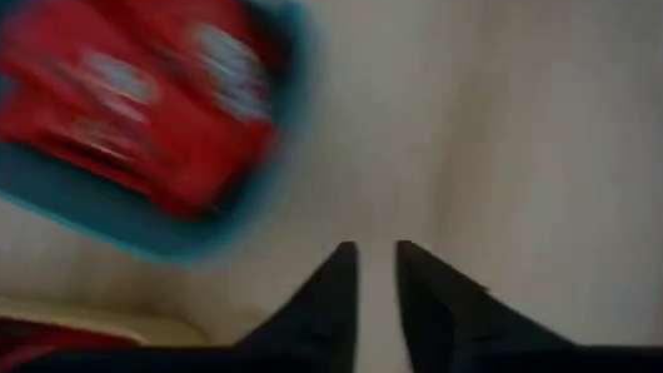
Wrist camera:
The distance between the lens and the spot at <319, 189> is 7.9 inches.
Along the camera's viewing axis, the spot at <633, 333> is 8.1 inches out.
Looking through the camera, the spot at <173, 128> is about 6.3 inches away.
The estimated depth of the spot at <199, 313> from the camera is 7.8 inches.
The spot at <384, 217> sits 7.9 inches from the camera.
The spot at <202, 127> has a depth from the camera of 6.2 inches.
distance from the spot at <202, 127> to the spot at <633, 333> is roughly 9.2 inches
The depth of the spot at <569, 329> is 8.1 inches.
